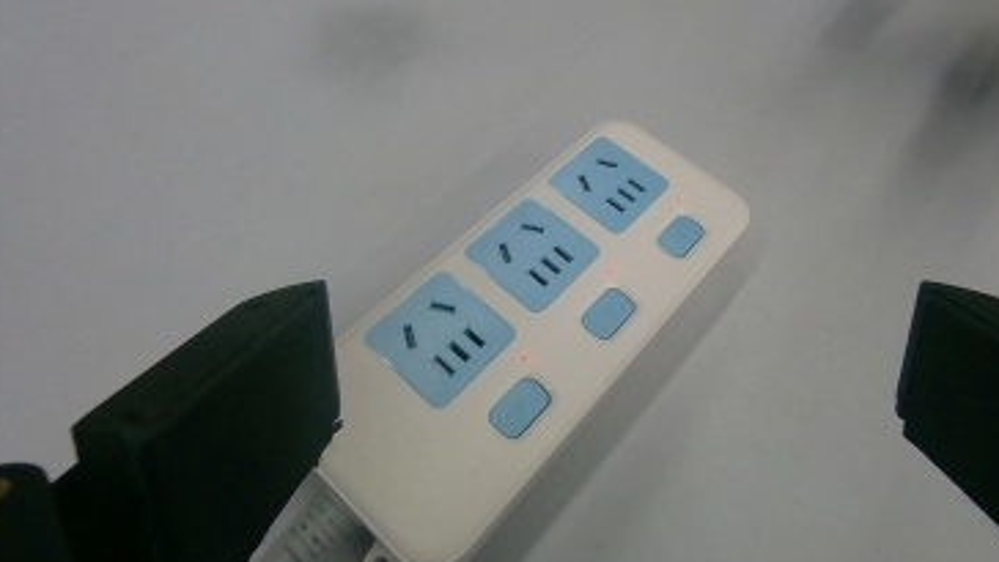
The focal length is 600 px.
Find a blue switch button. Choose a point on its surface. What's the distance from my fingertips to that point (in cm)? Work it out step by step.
Where the fingertips would meet: pixel (616, 297), depth ≈ 11.2 cm
Blue switch button: pixel (525, 404), depth ≈ 17.2 cm
Ahead = object depth - fingertip depth = 17.2 - 11.2 = 6.0 cm
Right of the fingertips ≈ -2.1 cm
Down from the fingertips ≈ 3.5 cm
Total distance = √(ahead² + right² + down²) = √(6.0² + (-2.1)² + 3.5²) = 7.3 cm
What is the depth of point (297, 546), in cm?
15.5
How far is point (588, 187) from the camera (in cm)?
21.5
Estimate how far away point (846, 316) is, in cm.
23.0
